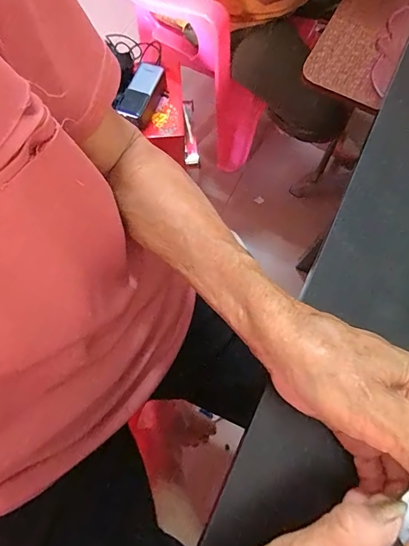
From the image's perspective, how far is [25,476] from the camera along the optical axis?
0.37 m

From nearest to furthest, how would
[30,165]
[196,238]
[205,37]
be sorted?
[30,165], [196,238], [205,37]

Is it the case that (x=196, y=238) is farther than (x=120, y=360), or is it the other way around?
(x=120, y=360)

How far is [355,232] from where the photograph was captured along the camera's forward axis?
74.8 centimetres

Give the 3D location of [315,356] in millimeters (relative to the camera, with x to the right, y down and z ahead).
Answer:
(54, 38, 199)

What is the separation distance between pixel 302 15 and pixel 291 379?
1013 millimetres

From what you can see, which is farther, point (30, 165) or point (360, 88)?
point (360, 88)

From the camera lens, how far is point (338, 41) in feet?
1.97

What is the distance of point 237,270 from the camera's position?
0.24 meters

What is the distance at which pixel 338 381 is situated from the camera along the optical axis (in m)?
0.19

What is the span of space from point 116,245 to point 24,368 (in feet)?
0.33

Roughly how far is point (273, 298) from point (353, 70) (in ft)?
1.71

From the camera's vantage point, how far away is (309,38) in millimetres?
969

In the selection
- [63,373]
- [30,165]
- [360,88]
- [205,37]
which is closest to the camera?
[30,165]

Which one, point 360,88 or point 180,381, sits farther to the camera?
point 360,88

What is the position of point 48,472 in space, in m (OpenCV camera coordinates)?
(-0.143, 0.178, 0.388)

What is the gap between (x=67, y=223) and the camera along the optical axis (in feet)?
0.74

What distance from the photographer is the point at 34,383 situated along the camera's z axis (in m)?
0.29

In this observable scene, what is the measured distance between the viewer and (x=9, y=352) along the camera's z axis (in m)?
0.24

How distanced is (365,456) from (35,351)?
0.673 feet

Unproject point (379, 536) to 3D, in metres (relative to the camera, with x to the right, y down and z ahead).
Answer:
(0.075, 0.110, 0.186)

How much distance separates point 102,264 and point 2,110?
140mm

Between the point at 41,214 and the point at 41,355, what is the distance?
4.35 inches
